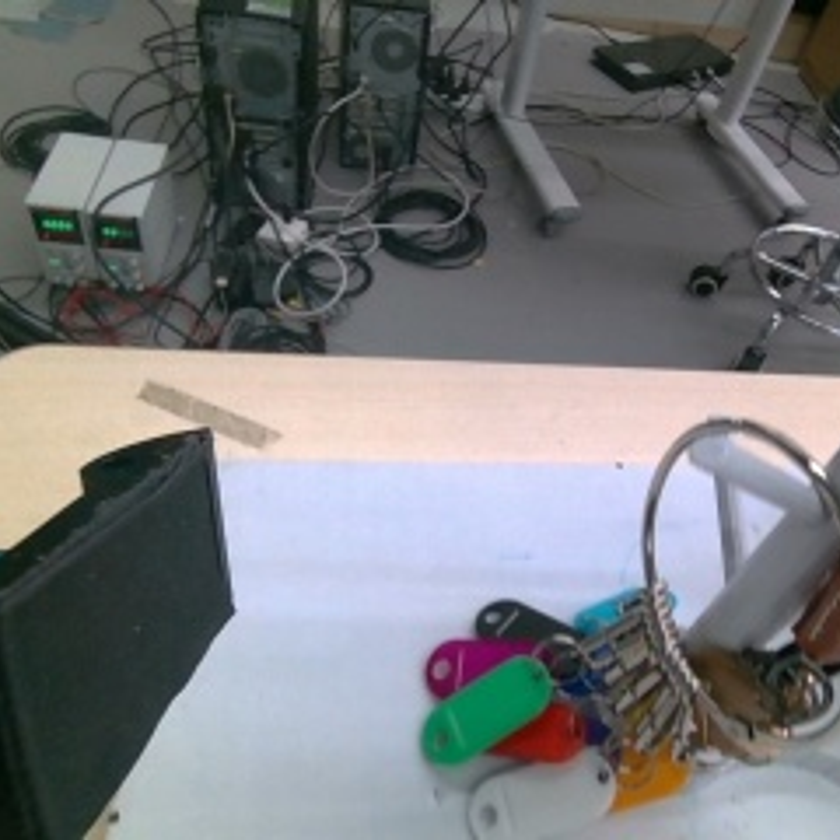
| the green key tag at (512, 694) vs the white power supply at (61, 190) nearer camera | green key tag |
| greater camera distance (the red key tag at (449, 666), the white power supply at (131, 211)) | white power supply |
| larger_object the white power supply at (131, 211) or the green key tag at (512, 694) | white power supply |
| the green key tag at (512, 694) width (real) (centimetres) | 2 |
